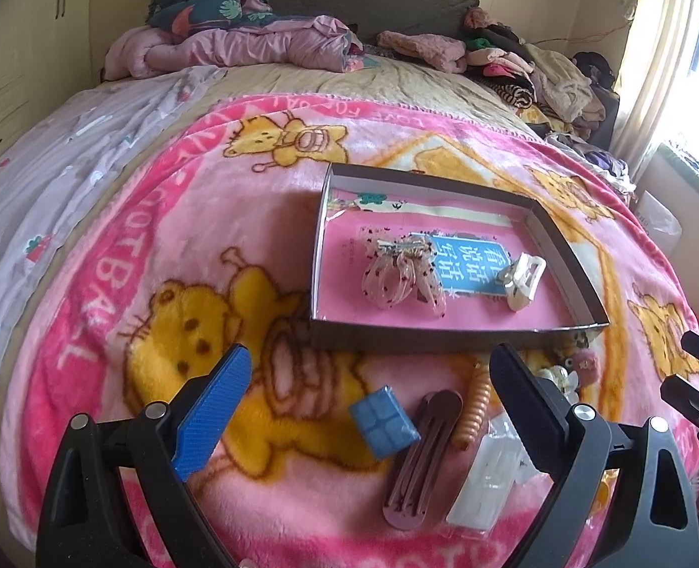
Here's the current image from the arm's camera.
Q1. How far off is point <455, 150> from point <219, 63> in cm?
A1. 103.8 centimetres

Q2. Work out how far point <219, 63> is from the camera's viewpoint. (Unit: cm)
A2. 92.2 centimetres

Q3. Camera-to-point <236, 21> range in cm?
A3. 85.5 centimetres

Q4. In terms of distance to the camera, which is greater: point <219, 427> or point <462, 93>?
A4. point <462, 93>

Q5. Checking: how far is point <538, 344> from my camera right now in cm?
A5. 24.2 centimetres

